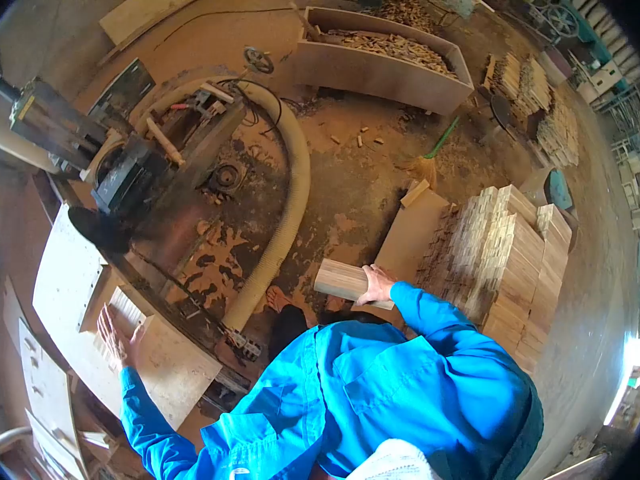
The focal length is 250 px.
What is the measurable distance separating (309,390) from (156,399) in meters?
0.582

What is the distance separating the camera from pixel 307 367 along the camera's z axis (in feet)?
1.201

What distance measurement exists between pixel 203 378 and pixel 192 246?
38.65 inches

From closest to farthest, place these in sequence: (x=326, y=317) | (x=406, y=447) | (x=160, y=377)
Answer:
(x=406, y=447)
(x=160, y=377)
(x=326, y=317)

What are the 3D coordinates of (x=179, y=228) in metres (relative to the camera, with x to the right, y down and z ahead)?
(-0.749, -0.065, 1.172)

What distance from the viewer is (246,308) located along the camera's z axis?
1365 mm

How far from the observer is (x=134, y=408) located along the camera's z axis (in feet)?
1.050

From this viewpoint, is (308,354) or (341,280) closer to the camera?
(308,354)

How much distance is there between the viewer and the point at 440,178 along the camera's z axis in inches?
66.06

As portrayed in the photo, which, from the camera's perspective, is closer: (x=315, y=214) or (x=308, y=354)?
(x=308, y=354)

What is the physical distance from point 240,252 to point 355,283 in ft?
3.135

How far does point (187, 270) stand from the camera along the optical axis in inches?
54.40

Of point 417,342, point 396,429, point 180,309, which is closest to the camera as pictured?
point 396,429

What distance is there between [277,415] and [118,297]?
52.7 centimetres

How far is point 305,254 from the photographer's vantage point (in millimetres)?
1513

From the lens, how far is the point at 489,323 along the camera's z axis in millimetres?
671

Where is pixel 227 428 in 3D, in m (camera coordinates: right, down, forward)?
(-0.115, 0.241, 0.230)

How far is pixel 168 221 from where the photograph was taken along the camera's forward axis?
1.060 metres

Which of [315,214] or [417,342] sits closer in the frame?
[417,342]

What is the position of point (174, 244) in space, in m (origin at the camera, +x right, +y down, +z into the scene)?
(-0.799, 0.025, 1.187)

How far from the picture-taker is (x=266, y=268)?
4.697ft

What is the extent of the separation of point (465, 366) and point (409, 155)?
1.727 meters

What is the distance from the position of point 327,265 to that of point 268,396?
497 mm
